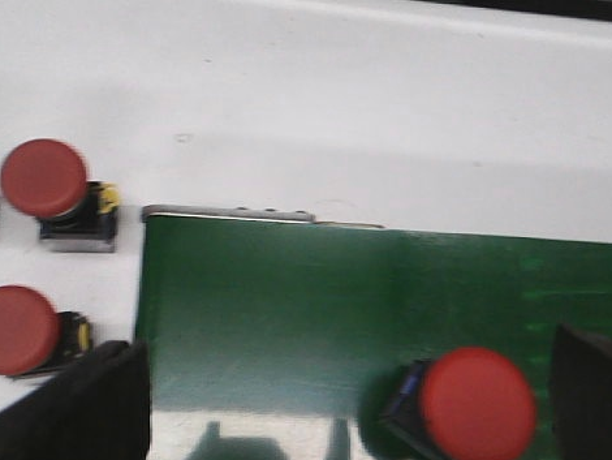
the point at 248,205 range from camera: 14.7 inches.
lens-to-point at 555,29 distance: 17.0 inches.
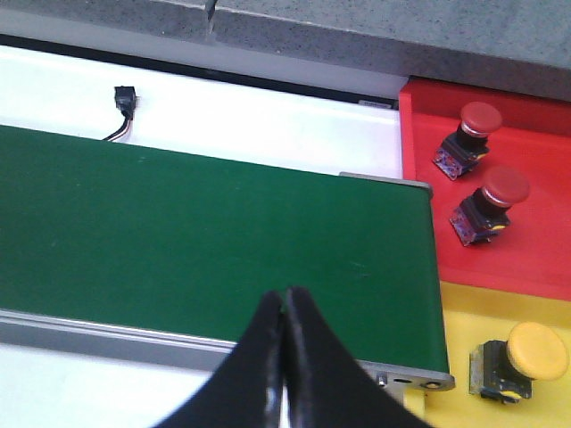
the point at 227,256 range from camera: 12.2 inches.
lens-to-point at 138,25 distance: 18.4 inches.
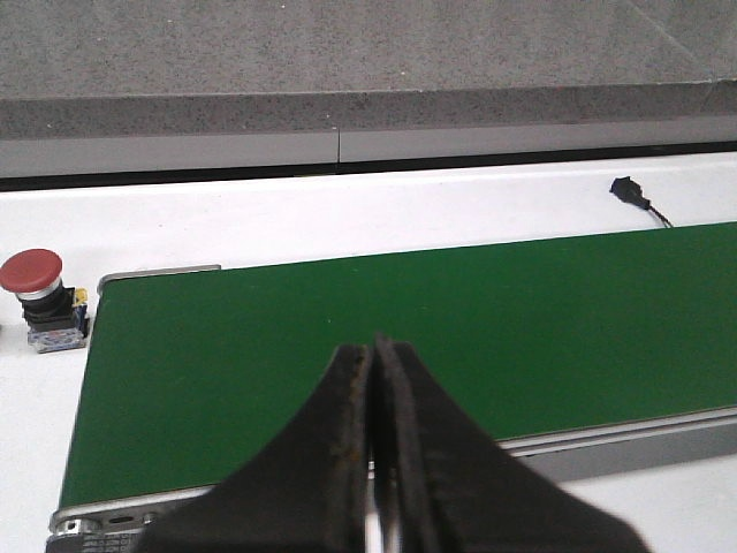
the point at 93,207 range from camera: 20.7 inches.
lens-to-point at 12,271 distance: 14.7 inches.
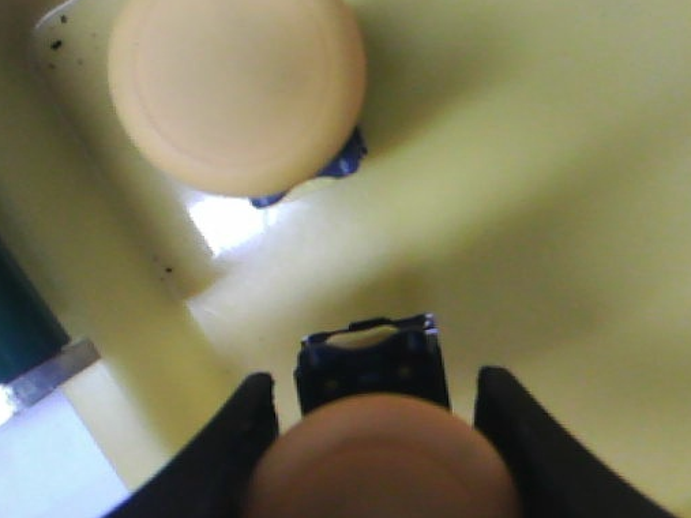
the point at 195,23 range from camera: 4.1 inches.
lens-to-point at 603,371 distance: 7.3 inches.
